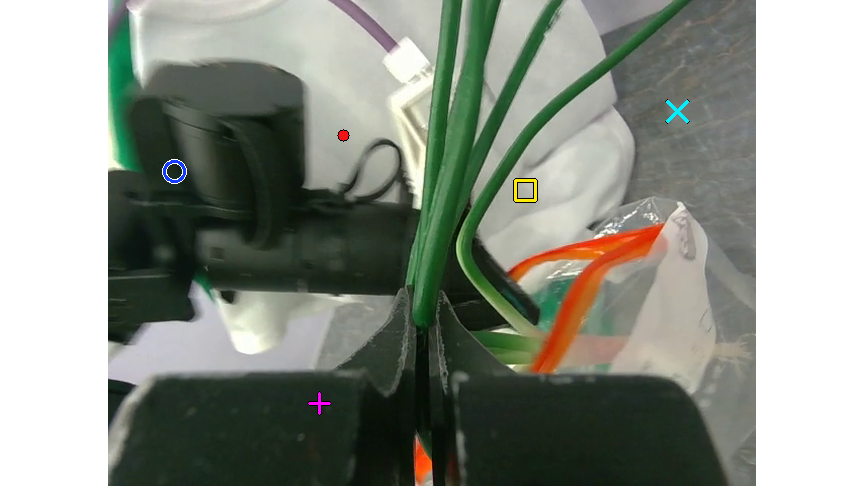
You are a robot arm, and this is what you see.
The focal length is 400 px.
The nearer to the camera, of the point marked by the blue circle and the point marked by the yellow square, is the point marked by the blue circle.
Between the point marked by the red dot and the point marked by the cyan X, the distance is 15.1 in.
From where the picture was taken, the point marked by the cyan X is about 18.0 in away.
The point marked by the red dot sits 13.9 in from the camera.
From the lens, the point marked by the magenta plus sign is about 1.3 in away.
